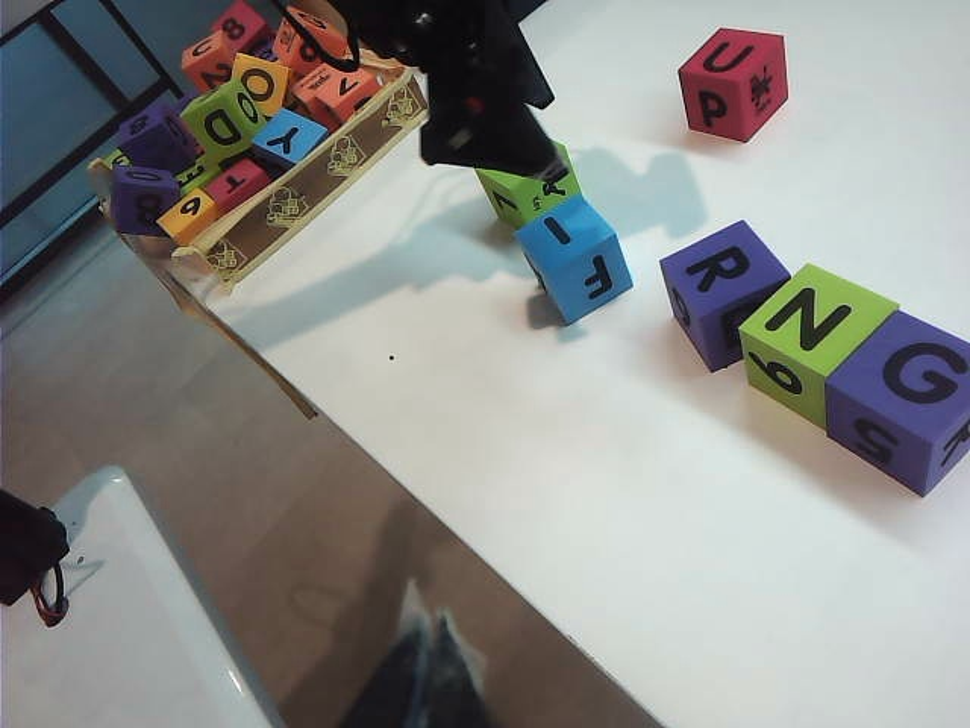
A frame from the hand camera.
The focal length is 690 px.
[request] find the forward offset of the blue block located at (570, 246) from the fingertips along the gripper's pointing direction
Use centimeters. A rough figure will do. Don't use digits.
[reply] Thirty-three centimetres
[request] find the forward offset of the end green block located at (807, 329) from the fingertips along the gripper's pointing direction
Use centimeters. A rough figure will do. Don't use digits.
[reply] Twenty-three centimetres
[request] For alignment with the blue block located at (570, 246), is a left correction of the hand required? True or false?
[reply] False
[request] which way to nudge the arm for the end green block located at (807, 329), left or right
[reply] Right
